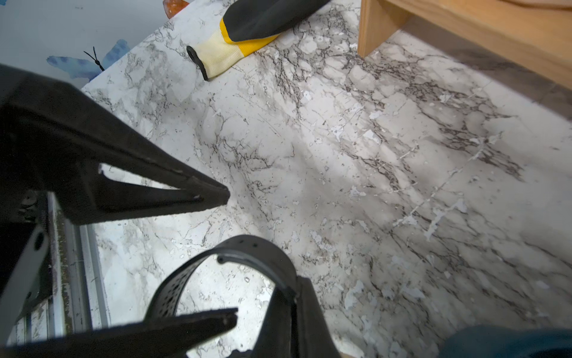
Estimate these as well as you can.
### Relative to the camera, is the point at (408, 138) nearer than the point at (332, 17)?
Yep

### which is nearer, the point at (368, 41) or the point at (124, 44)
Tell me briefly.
The point at (368, 41).

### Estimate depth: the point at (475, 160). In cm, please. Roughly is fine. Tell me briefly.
Roughly 17 centimeters.

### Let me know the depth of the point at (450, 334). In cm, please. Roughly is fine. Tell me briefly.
Roughly 14 centimeters from the viewpoint.

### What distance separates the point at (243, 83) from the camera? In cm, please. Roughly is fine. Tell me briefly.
28 centimeters from the camera.

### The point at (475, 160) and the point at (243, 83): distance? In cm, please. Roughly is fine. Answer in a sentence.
I get 27 centimeters.

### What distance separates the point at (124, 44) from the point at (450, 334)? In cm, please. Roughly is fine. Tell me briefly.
About 67 centimeters apart.

